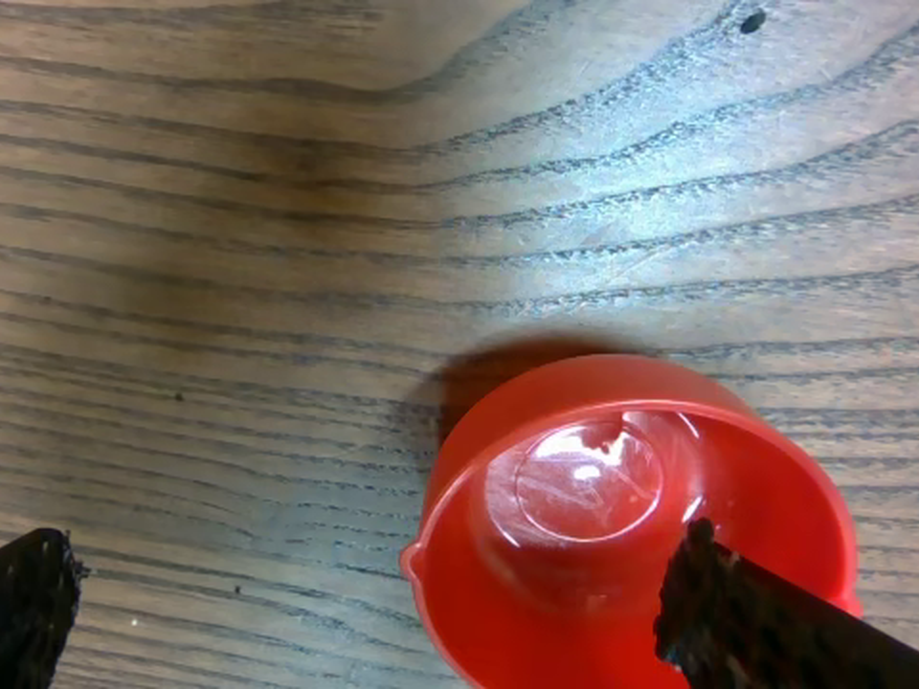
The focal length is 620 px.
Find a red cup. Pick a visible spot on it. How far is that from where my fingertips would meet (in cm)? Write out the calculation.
Where the fingertips would meet: pixel (372, 566), depth ~ 9.5 cm
Red cup: pixel (609, 448), depth ~ 11.7 cm
Ahead = object depth - fingertip depth = 11.7 - 9.5 = 2.2 cm
Right of the fingertips ~ 4.5 cm
Down from the fingertips ~ -1.4 cm
Distance = sqrt(ahead**2 + right**2 + down**2) = sqrt(2.2**2 + 4.5**2 + (-1.4)**2) = 5.2 cm
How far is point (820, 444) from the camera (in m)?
0.117
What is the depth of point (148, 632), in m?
0.144
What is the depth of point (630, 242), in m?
0.111
